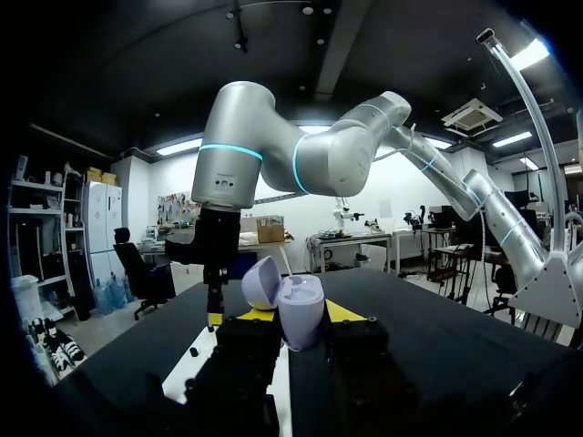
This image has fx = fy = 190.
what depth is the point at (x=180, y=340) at 24.9 cm
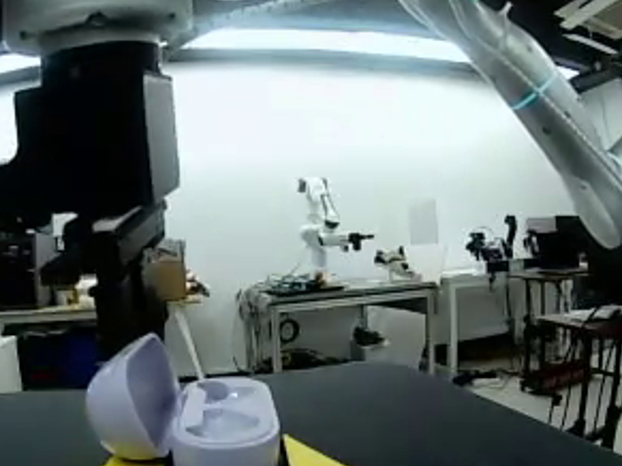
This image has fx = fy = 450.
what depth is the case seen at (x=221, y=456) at 8.6 cm
